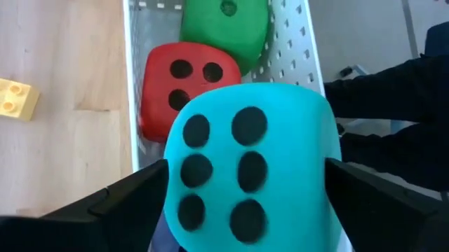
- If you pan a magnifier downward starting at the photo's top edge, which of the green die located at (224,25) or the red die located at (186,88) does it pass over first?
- The green die.
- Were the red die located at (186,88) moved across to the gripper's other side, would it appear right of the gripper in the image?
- Yes.
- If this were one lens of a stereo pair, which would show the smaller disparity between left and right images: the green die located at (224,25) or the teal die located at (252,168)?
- The green die.
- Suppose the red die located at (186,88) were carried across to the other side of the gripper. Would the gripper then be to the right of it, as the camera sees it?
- No.
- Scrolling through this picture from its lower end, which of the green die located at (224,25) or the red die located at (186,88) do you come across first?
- The red die.
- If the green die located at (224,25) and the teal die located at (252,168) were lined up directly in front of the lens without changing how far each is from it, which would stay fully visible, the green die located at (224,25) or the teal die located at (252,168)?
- The teal die.
